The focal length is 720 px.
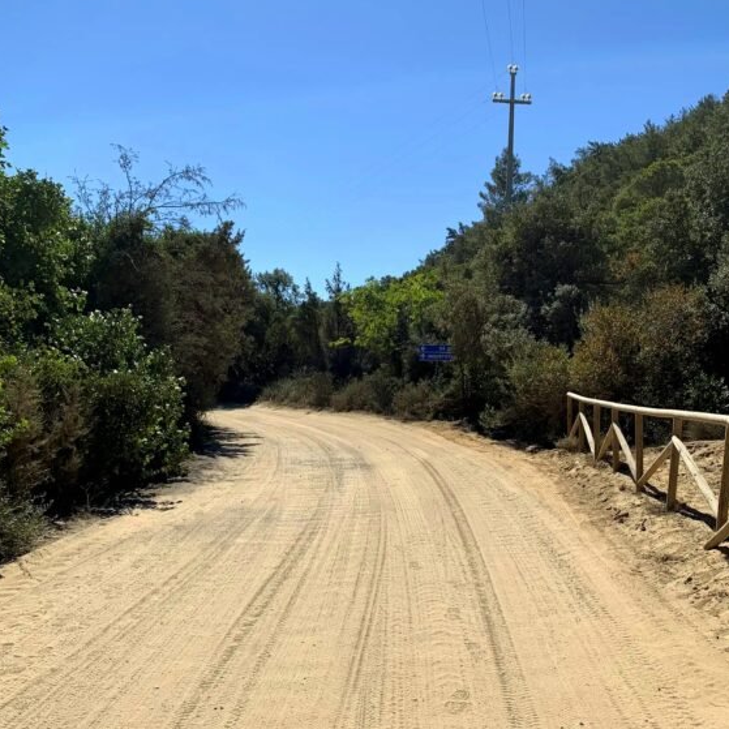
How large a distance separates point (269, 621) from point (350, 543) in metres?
2.68

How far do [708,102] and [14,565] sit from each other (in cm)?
5766

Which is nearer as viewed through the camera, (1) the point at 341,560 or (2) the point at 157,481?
(1) the point at 341,560

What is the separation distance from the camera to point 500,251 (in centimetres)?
2773

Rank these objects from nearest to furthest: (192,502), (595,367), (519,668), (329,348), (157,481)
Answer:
(519,668) < (192,502) < (157,481) < (595,367) < (329,348)

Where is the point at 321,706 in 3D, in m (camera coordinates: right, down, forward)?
(-0.25, 2.02, 4.28)

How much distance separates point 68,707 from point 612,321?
15417 millimetres

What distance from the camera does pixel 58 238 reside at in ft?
49.2

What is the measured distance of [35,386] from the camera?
9827 mm

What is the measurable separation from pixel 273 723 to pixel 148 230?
16858mm

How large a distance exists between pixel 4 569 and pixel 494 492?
732cm

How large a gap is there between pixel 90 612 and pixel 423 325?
92.9 feet

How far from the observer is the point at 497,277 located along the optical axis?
27.5 metres

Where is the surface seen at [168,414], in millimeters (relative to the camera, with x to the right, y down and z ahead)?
(-3792, 960, 13989)

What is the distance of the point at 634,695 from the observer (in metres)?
4.36

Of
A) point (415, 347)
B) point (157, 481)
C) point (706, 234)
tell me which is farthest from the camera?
point (415, 347)

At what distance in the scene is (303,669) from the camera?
4.80m

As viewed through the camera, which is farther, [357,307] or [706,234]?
[357,307]

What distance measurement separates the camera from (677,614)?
574cm

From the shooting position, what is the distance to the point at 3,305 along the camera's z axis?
1174cm

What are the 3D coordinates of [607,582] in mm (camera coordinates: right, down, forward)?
(2247, 2017, 6690)

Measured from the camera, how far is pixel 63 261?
1610 centimetres

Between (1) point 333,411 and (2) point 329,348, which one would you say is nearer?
(1) point 333,411
